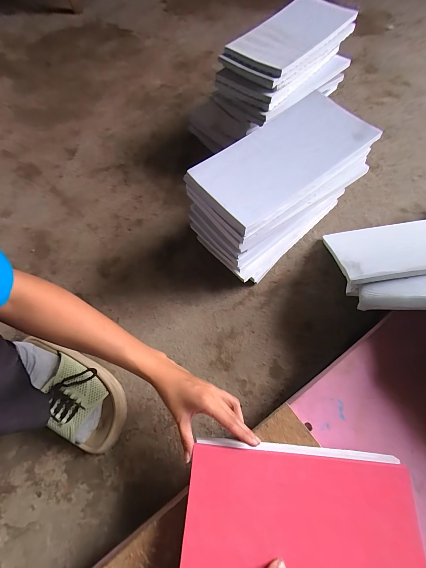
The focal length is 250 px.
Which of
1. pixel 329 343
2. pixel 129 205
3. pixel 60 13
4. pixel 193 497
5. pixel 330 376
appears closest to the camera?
pixel 193 497

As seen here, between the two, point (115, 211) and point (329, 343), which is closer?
point (329, 343)

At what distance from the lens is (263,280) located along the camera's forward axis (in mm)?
515

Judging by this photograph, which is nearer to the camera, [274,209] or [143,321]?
[274,209]

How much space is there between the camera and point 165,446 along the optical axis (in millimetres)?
414

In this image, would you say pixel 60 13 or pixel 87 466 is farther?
pixel 60 13

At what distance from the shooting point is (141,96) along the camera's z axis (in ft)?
2.410

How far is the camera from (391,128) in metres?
0.670

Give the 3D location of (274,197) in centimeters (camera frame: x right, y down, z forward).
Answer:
(8.7, -12.1, 34.8)

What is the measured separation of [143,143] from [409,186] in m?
0.679

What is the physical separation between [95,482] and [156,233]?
470 mm

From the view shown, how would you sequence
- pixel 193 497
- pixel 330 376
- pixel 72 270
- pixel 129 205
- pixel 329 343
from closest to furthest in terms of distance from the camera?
1. pixel 193 497
2. pixel 330 376
3. pixel 329 343
4. pixel 72 270
5. pixel 129 205

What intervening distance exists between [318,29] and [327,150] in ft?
1.059

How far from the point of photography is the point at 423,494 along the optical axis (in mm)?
338

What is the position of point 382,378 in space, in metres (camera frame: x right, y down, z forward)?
(0.255, 0.141, 0.371)

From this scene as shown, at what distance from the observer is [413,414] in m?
0.360

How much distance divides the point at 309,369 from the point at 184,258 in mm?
332

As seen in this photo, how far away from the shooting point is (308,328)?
0.468 meters

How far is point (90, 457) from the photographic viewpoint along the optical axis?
1.349ft

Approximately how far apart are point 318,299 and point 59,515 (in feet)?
1.851

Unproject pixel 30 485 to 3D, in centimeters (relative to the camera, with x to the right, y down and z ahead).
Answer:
(-29.4, 32.5, 39.8)

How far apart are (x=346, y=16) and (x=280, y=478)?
32.82 inches

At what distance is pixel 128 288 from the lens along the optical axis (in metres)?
0.514
